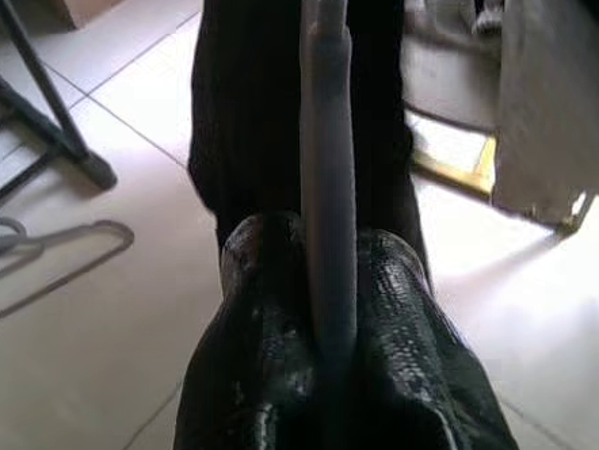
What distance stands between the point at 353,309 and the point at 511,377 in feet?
2.77

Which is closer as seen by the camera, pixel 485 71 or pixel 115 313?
pixel 485 71

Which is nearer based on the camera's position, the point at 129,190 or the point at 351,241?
the point at 351,241

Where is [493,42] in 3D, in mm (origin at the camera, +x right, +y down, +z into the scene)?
(193, -181, 541)

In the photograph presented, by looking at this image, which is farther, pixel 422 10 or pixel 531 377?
pixel 531 377

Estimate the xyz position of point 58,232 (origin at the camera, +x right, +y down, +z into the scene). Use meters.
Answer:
(-0.412, 0.014, 0.906)

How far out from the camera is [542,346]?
847 millimetres

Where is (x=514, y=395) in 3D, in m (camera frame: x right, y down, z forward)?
(0.306, 0.243, 0.815)

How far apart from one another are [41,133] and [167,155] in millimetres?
246

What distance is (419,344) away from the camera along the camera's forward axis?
0.206 ft

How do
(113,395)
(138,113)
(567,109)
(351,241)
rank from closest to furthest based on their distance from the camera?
(351,241) < (567,109) < (113,395) < (138,113)

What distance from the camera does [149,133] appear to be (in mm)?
1017

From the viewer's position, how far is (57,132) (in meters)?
0.95

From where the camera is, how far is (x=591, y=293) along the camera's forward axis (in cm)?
88.6

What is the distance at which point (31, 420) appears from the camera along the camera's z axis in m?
0.77

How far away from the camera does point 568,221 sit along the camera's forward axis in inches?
37.14

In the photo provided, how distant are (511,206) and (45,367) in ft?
2.24

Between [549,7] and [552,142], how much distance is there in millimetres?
122

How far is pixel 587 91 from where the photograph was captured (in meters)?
0.48

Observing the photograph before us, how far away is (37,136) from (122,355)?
48.0cm

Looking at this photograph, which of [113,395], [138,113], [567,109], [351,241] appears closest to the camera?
[351,241]

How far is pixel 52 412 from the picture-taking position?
780 mm
